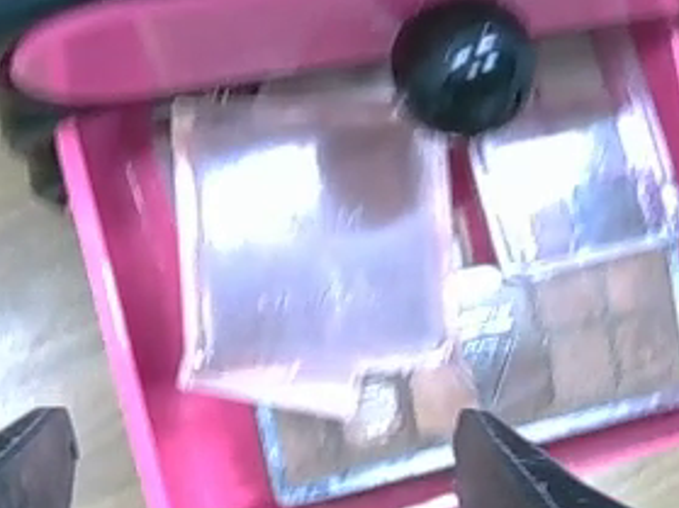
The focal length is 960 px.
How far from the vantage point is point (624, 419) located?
273 mm

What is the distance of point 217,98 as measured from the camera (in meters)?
0.232

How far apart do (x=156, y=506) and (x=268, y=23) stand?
0.123 m

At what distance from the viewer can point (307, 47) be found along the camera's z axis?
206 mm

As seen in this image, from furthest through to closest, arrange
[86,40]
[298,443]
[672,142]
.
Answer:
[672,142] → [298,443] → [86,40]

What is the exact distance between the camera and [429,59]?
19.3 centimetres

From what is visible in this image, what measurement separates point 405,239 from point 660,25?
97 millimetres

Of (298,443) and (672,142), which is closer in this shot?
(298,443)

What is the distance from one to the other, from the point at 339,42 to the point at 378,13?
0.045ft

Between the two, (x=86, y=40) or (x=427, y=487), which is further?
(x=427, y=487)

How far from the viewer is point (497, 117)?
19.9 cm

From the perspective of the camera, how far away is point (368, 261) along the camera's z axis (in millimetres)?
234

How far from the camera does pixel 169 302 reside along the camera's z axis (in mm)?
251

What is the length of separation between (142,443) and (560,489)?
15.0 cm

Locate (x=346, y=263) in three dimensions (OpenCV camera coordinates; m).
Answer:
(0.002, 0.003, 0.233)

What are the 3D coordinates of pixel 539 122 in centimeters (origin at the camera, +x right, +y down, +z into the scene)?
(5.5, -3.6, 26.7)

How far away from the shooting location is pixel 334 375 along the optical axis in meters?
0.238

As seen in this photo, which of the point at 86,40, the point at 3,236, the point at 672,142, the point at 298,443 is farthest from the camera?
the point at 3,236

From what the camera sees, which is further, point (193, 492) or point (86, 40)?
point (193, 492)

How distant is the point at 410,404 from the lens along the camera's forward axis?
0.263 m

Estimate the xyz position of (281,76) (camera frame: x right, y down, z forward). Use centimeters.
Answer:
(-1.4, -4.3, 23.4)

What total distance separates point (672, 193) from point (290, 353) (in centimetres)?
11.6

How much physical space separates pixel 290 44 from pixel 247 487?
0.124 meters
